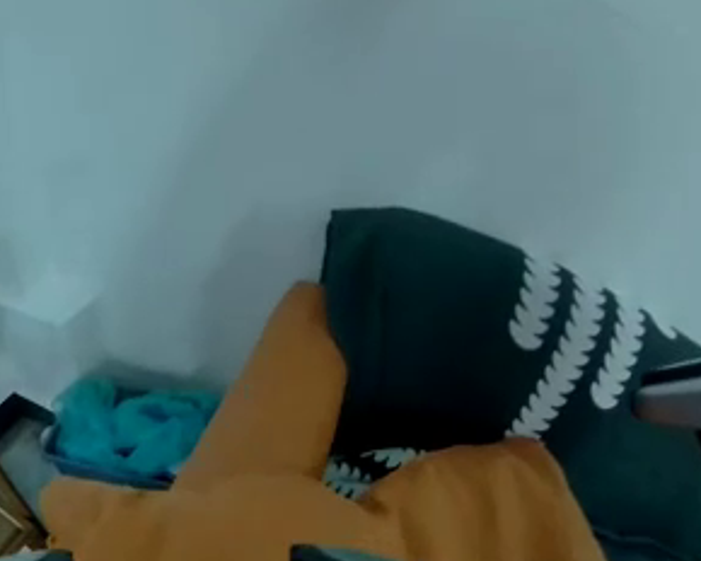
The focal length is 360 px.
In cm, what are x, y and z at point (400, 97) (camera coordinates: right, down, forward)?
(6.1, -19.2, 41.1)

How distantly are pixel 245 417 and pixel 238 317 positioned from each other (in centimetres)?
28.0

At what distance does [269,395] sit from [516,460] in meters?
0.265

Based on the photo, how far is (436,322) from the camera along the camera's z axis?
1.392ft

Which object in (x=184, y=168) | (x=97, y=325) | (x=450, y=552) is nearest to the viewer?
(x=450, y=552)

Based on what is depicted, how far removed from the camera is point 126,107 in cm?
41.5

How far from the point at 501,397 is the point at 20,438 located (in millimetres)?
961

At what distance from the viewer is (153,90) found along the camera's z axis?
1.340 ft

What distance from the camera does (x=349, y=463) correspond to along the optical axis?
424 mm

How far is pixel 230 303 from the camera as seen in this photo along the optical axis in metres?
0.522

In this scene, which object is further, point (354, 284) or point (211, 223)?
point (211, 223)

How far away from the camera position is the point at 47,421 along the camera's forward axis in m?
0.607

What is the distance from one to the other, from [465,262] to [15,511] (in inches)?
31.22

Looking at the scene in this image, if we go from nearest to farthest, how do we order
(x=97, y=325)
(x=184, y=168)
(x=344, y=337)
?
(x=344, y=337), (x=184, y=168), (x=97, y=325)

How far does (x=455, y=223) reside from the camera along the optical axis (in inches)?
18.01

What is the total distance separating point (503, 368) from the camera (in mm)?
431

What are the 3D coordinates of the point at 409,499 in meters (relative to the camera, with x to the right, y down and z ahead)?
(0.056, 0.159, 0.261)

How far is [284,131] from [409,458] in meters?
0.418

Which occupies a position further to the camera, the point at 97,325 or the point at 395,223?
the point at 97,325

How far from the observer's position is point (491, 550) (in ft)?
0.834

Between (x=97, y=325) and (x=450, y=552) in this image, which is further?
(x=97, y=325)

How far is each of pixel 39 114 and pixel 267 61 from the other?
347 millimetres

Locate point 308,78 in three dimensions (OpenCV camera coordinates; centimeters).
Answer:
(-3.2, -22.2, 40.6)
